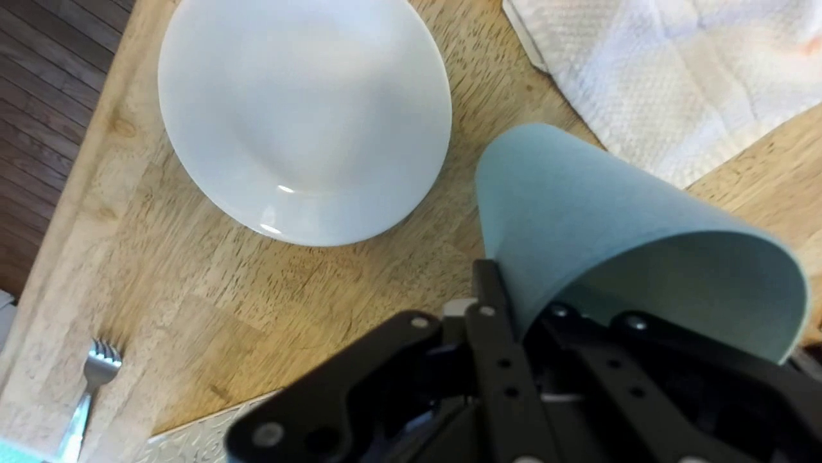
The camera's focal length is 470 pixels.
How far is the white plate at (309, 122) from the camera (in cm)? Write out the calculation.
Real size ≈ 17.6 cm
Edge pixels: (164, 123), (451, 123)
Size in the image = 451 - 164 = 287 px
Distance = focal length * real size / size in the image = 470 * 17.6 / 287 = 28.8 cm
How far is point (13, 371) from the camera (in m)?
0.416
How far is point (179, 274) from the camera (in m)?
0.358
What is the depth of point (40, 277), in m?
0.368
